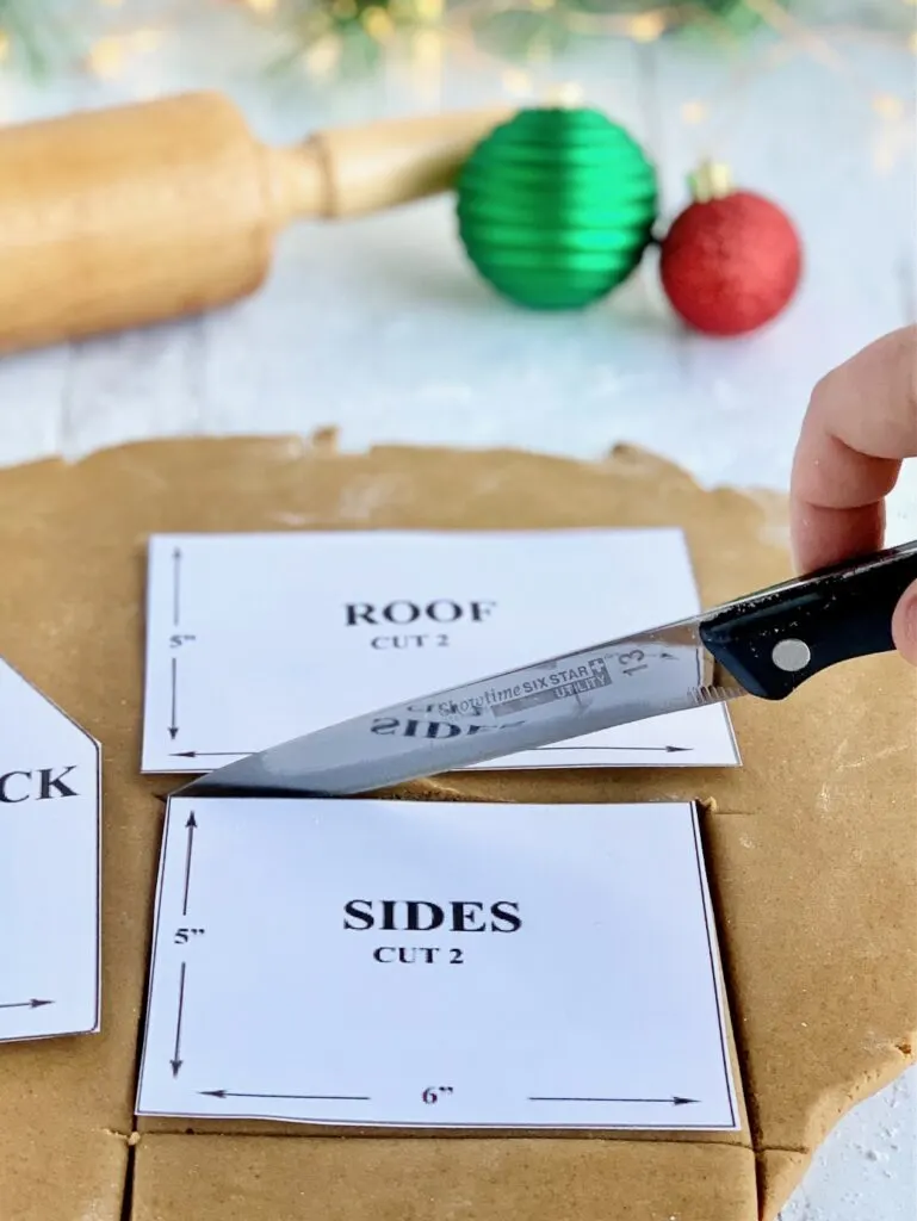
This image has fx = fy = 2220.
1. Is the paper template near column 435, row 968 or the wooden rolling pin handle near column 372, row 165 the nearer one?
The paper template.
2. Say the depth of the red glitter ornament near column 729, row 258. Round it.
Approximately 79 cm.
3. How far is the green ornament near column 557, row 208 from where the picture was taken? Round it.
Approximately 79 cm.
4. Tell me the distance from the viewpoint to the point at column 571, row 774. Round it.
Approximately 67 cm.
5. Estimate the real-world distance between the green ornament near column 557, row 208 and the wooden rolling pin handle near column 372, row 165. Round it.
Approximately 8 cm.
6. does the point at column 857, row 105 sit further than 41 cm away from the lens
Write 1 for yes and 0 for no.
1
